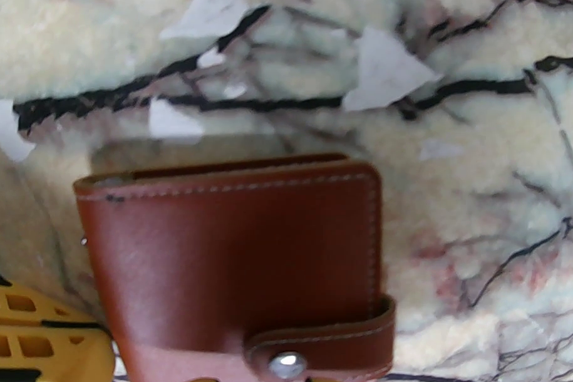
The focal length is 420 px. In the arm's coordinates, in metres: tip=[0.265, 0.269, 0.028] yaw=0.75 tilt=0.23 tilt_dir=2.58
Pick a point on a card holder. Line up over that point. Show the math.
Card holder: at (243, 262)
Going straight down, the gripper lands at: (277, 339)
Gap right in the image ≈ -0.008 m
Gap up in the image ≈ 0.020 m
Image right, in the arm's axes = (cos(yaw), sin(yaw)) = (cos(0.75), sin(0.75)) = (0.732, 0.682)
Image up, in the arm's axes = (-sin(yaw), cos(yaw)) = (-0.682, 0.732)
Move = gap right × image right + gap up × image up = -0.008 × (0.732, 0.682) + 0.020 × (-0.682, 0.732) = (-0.019, 0.009) m
Goal = tip + move = (0.265, 0.269) + (-0.019, 0.009) = (0.246, 0.278) m
Length of the move = √((-0.019)² + 0.009²) = 0.021 m
Lined up before the move (within 0.02 m)? 0.021 ≥ 0.02, so no
